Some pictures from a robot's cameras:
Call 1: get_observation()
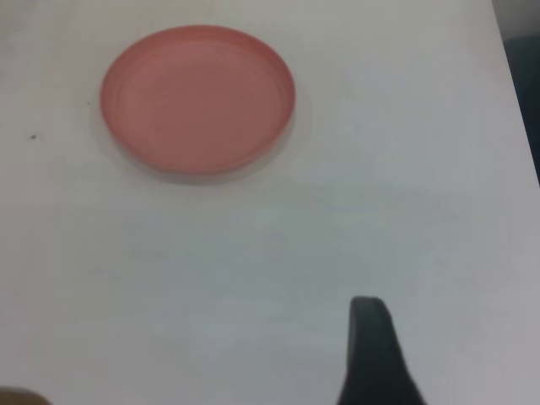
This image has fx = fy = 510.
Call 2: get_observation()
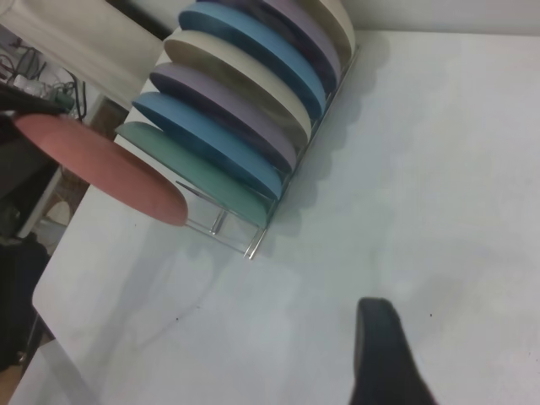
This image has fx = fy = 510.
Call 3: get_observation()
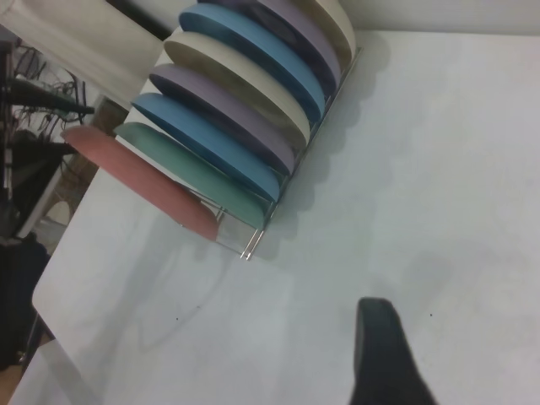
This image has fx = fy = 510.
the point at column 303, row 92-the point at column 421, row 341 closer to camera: the point at column 421, row 341
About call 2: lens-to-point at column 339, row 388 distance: 49 cm
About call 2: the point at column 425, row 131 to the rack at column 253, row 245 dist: 24 cm
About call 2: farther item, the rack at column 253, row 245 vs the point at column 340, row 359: the rack at column 253, row 245
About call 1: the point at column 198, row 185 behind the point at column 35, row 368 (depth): 9 cm
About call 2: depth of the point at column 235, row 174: 53 cm
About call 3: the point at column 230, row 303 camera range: 62 cm
